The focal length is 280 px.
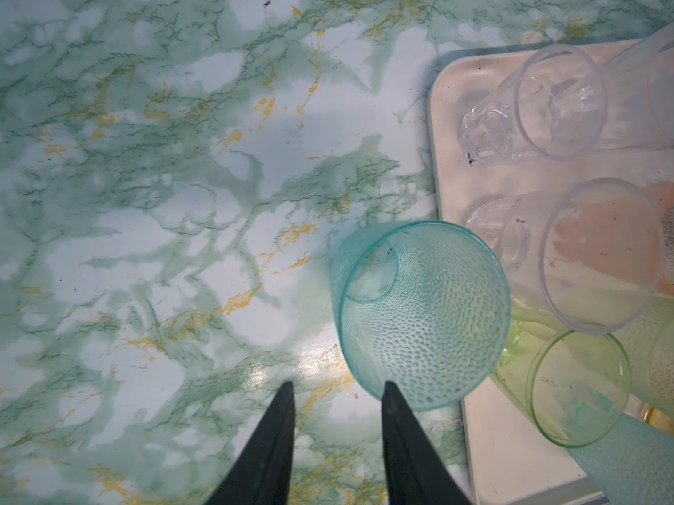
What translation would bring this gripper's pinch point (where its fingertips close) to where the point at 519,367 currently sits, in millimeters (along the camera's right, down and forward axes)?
(117, 23, 89)

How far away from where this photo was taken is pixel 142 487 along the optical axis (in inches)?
9.17

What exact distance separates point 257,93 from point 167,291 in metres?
0.156

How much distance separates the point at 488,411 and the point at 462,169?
20.6 centimetres

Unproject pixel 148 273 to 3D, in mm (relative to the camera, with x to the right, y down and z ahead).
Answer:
(-141, 14, 213)

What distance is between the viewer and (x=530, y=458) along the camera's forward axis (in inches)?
11.02

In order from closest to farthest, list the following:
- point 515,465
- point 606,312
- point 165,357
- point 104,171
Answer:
point 606,312, point 104,171, point 165,357, point 515,465

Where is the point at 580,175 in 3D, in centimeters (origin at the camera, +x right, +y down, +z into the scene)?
(21.9, -6.5, 25.1)

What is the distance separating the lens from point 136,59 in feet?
0.635

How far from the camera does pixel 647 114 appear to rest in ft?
0.553

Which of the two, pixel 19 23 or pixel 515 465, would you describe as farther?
pixel 515 465

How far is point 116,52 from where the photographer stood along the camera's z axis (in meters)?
0.191

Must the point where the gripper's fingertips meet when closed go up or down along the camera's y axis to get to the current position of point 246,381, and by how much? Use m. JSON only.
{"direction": "down", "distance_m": 0.051}

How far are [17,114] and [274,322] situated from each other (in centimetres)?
22.3

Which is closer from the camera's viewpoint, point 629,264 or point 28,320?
point 629,264

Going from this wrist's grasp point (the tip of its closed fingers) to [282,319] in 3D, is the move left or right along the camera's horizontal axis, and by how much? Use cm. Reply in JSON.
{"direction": "left", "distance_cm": 4.3}

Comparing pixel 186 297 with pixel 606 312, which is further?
pixel 186 297

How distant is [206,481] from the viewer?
24.0cm

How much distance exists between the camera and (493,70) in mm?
227

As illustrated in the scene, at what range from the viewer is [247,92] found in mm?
207

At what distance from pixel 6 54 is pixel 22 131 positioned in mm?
47

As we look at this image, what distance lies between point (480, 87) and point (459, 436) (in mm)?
288

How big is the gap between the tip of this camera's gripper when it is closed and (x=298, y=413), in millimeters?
170

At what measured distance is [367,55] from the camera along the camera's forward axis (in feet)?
0.706

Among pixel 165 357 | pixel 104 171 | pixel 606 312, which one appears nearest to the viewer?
pixel 606 312

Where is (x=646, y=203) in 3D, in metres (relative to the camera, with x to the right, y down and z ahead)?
(0.176, -0.026, 0.159)

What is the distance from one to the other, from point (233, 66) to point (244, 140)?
0.166 feet
